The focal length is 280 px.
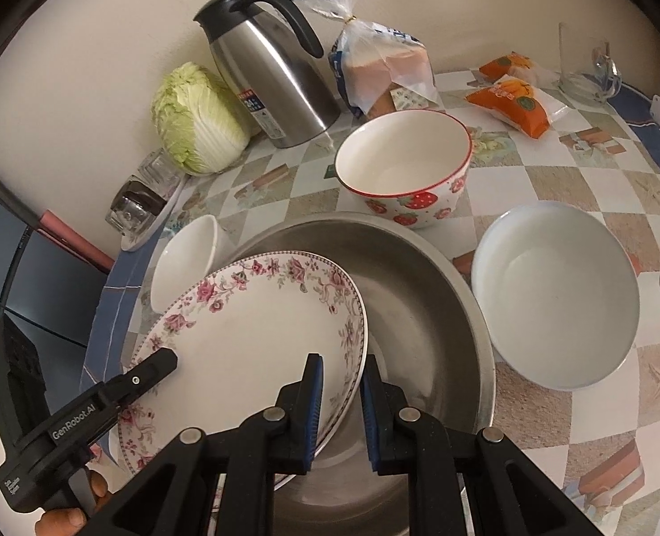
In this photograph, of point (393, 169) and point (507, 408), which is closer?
point (507, 408)

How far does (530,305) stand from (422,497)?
165 millimetres

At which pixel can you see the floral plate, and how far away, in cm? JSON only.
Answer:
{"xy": [252, 333], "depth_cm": 19.1}

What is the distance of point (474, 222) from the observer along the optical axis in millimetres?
210

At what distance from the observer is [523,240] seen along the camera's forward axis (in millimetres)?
146

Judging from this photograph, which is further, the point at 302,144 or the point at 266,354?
the point at 302,144

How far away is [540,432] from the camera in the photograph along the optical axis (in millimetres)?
114

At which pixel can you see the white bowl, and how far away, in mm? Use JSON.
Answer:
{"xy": [185, 261], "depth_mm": 312}

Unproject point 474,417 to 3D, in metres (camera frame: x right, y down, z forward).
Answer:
(0.064, 0.066, 0.096)

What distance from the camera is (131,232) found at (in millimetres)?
530

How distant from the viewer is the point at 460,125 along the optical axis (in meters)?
0.18

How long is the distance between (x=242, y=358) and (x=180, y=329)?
0.06 m

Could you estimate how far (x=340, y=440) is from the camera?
5.80 inches

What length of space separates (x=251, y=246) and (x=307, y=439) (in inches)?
6.84

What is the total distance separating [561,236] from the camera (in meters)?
0.13

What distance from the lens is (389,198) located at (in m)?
0.18

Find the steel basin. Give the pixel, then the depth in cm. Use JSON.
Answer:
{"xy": [426, 297], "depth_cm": 14.9}

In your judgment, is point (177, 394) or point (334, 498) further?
point (177, 394)

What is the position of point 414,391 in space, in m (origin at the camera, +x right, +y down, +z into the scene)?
(0.049, 0.072, 0.143)

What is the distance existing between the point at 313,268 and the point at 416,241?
0.223ft
